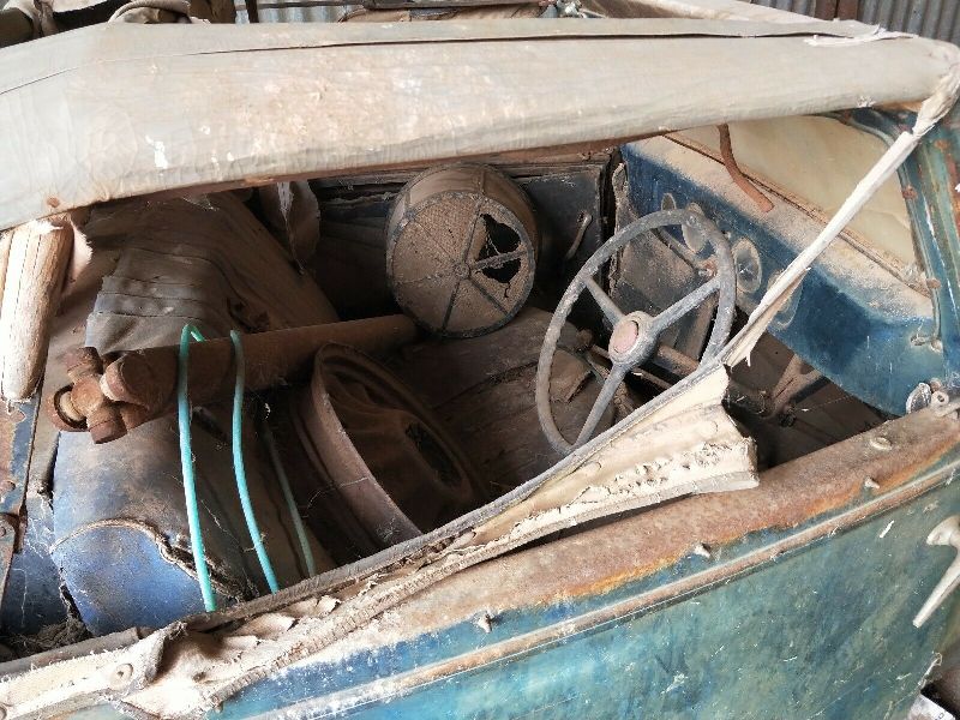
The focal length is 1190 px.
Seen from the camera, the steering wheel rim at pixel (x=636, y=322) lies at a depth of 184.3 centimeters.
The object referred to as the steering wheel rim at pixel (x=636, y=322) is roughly 40.0 centimeters long.
